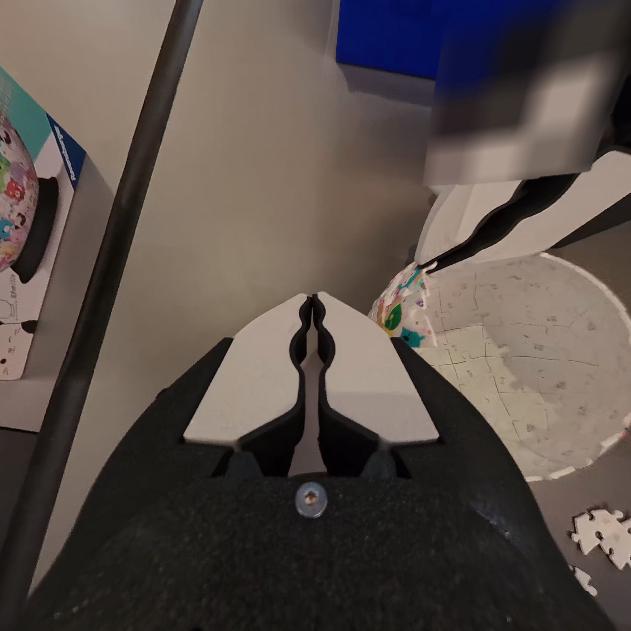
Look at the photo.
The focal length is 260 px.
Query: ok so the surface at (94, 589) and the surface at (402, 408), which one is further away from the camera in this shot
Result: surface at (402, 408)
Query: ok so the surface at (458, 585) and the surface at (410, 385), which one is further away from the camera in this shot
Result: surface at (410, 385)
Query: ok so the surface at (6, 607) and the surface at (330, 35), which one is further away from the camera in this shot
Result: surface at (330, 35)
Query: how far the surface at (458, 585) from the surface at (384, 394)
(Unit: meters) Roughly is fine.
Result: 0.04
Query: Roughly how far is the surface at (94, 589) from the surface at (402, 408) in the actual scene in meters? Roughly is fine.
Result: 0.07
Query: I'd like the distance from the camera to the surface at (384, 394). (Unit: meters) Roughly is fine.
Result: 0.07
